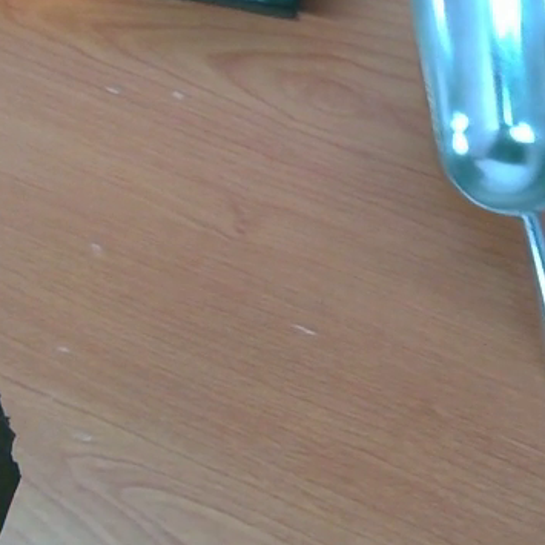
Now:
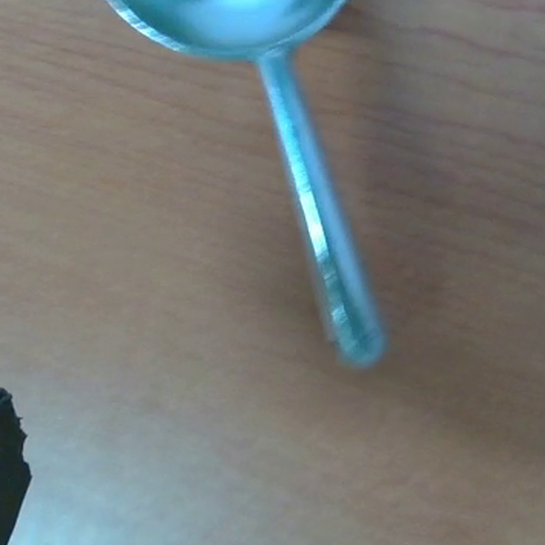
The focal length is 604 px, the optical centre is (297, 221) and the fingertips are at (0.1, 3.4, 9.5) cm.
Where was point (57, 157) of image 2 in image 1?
[361, 255]
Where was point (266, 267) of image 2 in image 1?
[496, 332]
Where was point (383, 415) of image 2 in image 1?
out of view
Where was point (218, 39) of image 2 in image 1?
[494, 201]
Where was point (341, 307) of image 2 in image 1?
out of view
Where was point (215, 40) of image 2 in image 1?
[493, 201]
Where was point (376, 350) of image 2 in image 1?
out of view
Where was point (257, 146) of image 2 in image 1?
[492, 261]
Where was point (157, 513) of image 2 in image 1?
[428, 479]
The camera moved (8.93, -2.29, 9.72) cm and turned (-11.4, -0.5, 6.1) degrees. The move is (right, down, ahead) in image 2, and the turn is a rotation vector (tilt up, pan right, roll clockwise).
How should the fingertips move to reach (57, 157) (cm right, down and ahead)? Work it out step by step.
Same point in image 1: (361, 255)
Lens distortion: small
With the camera's turn undone = (361, 255) rotated by (11.4, 0.5, -6.1) degrees = (364, 127)
Disparity in x = 364 - 57 = 307 px
Pixels from centre = 364 - 297 = 67 px
Depth = (focal length * move right - pixels from centre * move ahead) / disparity = (604 * 8.93 - 67 * 9.72) / 307 = (5393.72 - 651.24) / 307 = 4742.48 / 307 = 15.4 cm
Right of the camera = (x - centre x) * depth / focal length = (57 - 297) * 15.4 / 604 = -6.1 cm
Down from the camera = (y - centre y) * depth / focal length = (157 - 221) * 15.4 / 604 = -1.6 cm
Offset = (right, down, depth) - fingertips = (-6.1, -1.6, 15.4) - (0.1, 3.4, 9.5) = (-6.2, -5.0, 5.9) cm
Would closing now pinch that exact spot? no
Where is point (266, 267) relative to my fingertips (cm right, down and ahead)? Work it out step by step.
Same point in image 1: (496, 332)
Lens distortion: small
With the camera's turn undone = (496, 332) rotated by (11.4, 0.5, -6.1) degrees = (503, 189)
Disparity in x = 503 - 266 = 237 px
Pixels from centre = 503 - 297 = 206 px
Depth = (focal length * move right - pixels from centre * move ahead) / disparity = (604 * 8.93 - 206 * 9.72) / 237 = (5393.72 - 2002.32) / 237 = 3391.4 / 237 = 14.3 cm
Right of the camera = (x - centre x) * depth / focal length = (266 - 297) * 14.3 / 604 = -0.7 cm
Down from the camera = (y - centre y) * depth / focal length = (267 - 221) * 14.3 / 604 = 1.1 cm
Offset = (right, down, depth) - fingertips = (-0.7, 1.1, 14.3) - (0.1, 3.4, 9.5) = (-0.8, -2.3, 4.8) cm
Would closing now pinch that exact spot? no
